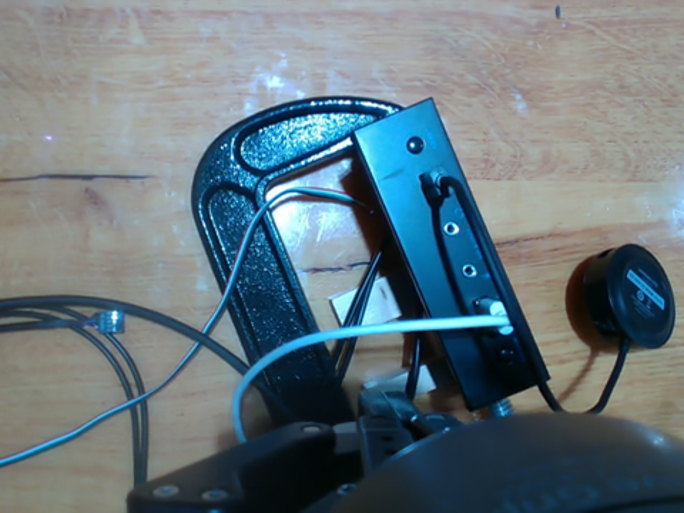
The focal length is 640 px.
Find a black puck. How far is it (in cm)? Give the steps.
Position in the image: (626, 280)
Edges: (615, 248), (643, 345)
Size in pixels = sqrt((643 - 615)^2 + (345 - 248)^2) = 101 px
Actual size: about 5.6 cm
Distance = focal length * actual size / size in pixels = 640 * 5.6 / 101 = 35.5 cm
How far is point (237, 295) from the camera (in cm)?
38.7
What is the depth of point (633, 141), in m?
0.398
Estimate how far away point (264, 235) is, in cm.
38.7
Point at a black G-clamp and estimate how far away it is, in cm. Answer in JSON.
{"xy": [315, 130], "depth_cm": 38.6}
